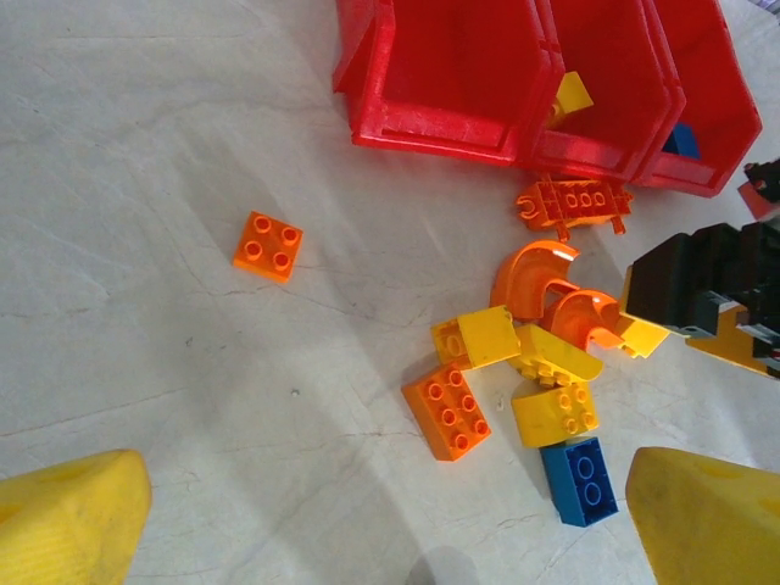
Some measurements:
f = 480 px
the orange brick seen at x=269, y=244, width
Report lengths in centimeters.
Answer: Somewhere near 3.1 centimeters.
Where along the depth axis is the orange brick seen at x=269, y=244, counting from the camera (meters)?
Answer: Roughly 0.263 meters.
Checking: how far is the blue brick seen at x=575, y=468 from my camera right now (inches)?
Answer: Its depth is about 11.7 inches.
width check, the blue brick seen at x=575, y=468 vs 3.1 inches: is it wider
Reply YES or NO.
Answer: NO
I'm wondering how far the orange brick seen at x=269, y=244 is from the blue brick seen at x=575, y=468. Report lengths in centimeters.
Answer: My estimate is 23.1 centimeters.
